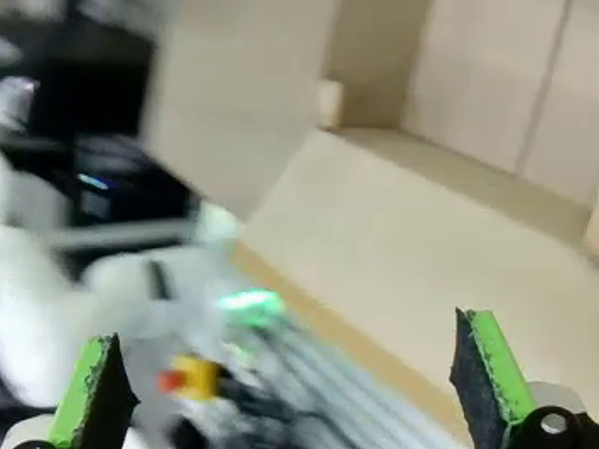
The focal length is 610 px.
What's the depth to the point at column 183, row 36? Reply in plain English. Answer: 0.77 m, roughly.
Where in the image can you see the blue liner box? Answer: There isn't a blue liner box in this view.
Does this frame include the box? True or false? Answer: true
